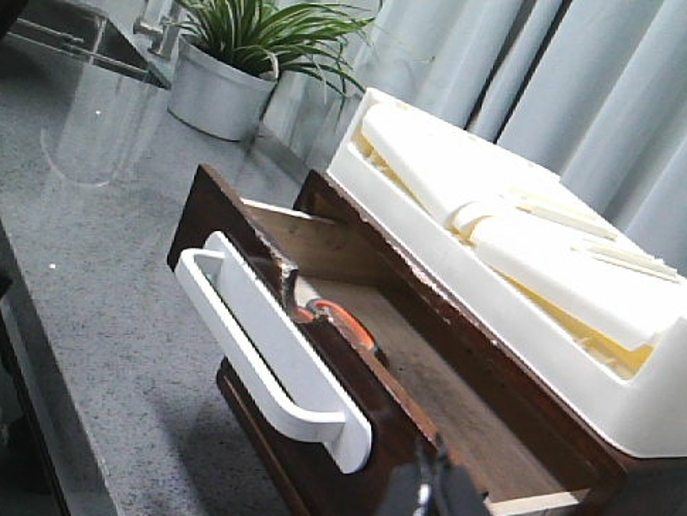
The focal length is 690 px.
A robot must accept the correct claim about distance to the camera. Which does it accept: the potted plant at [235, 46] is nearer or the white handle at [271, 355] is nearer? The white handle is nearer
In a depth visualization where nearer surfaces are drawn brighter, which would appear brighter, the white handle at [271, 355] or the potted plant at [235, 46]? The white handle
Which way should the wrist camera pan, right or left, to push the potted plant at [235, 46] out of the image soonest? Right
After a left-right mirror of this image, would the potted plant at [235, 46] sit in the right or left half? Right
